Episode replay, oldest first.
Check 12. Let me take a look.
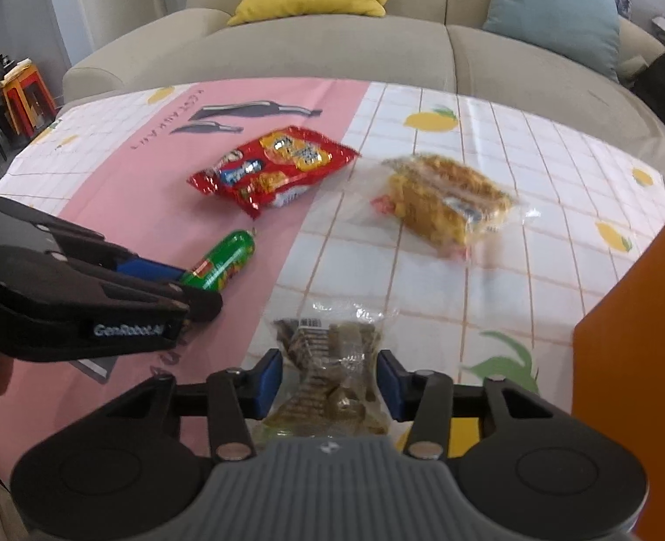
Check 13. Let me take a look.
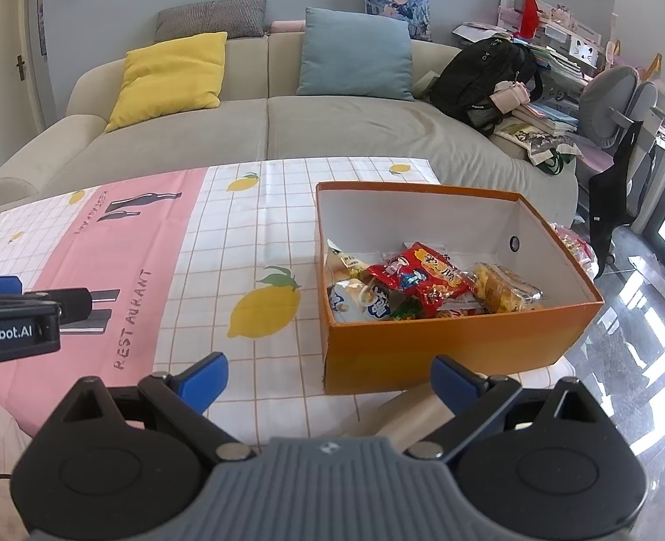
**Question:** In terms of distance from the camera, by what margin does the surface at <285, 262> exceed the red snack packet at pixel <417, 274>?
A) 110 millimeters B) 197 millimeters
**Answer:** A) 110 millimeters

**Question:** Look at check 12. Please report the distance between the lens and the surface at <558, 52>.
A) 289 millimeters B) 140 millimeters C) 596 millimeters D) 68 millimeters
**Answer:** C) 596 millimeters

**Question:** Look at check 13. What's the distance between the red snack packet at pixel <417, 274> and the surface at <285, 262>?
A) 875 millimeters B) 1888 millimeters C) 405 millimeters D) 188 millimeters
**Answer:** D) 188 millimeters

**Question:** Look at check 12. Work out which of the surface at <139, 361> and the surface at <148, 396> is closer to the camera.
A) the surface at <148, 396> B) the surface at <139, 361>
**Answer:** A) the surface at <148, 396>

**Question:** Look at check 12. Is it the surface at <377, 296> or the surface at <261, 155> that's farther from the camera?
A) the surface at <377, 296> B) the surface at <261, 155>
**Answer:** B) the surface at <261, 155>

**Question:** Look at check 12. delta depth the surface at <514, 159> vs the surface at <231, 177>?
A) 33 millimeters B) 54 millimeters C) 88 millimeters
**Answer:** B) 54 millimeters

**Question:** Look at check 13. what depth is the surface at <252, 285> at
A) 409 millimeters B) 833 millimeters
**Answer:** A) 409 millimeters

